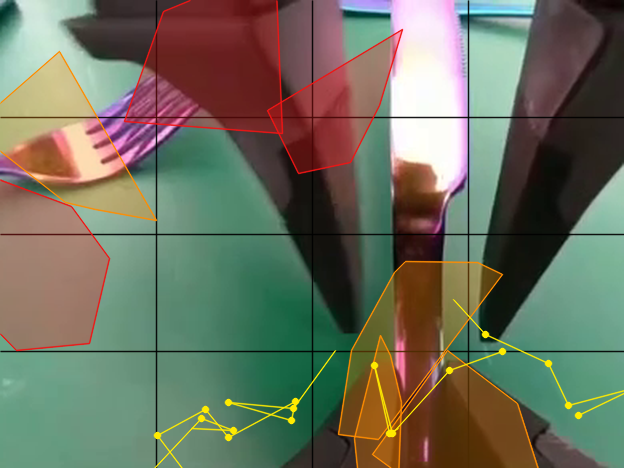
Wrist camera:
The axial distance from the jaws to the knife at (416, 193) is 0.022 metres.
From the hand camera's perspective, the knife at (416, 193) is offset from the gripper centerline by 0.035 metres up.
